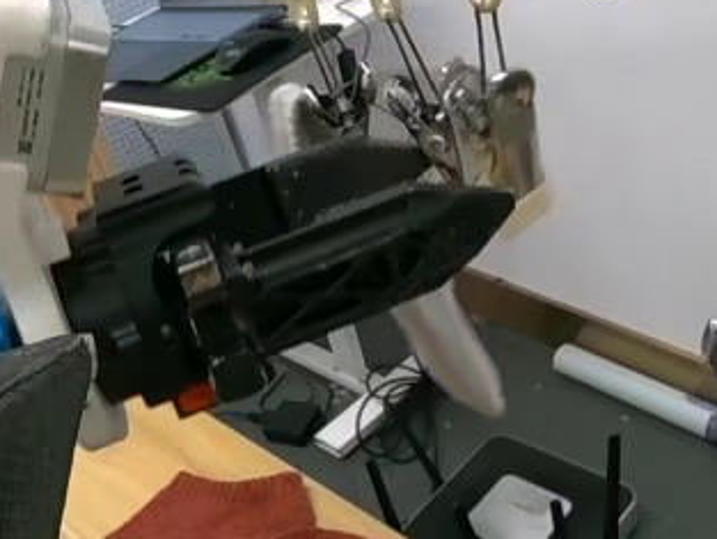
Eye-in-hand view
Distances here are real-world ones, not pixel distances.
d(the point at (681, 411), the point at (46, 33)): 1.220 meters
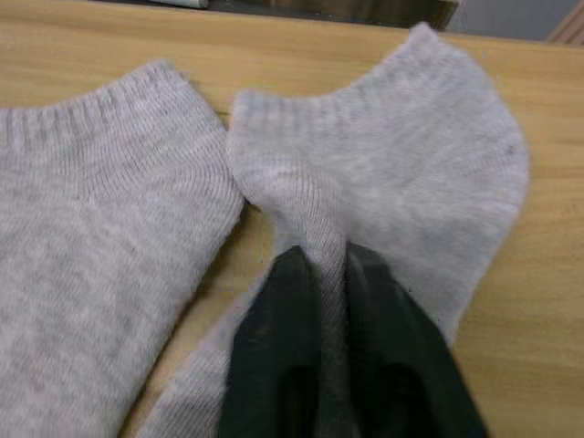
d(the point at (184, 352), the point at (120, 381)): 0.018 meters
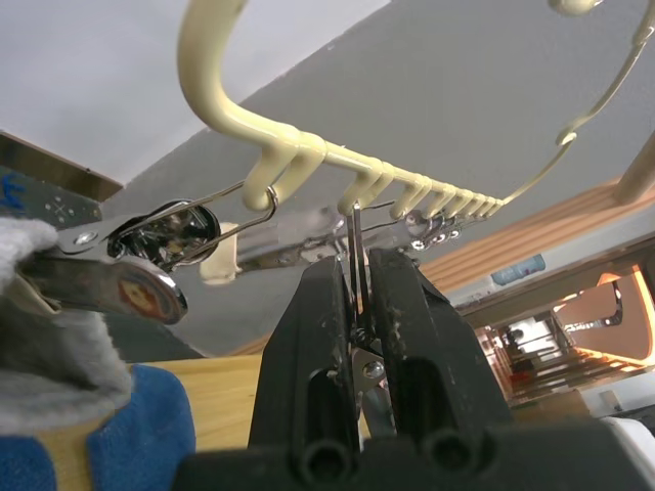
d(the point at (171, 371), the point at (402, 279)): 0.309 meters
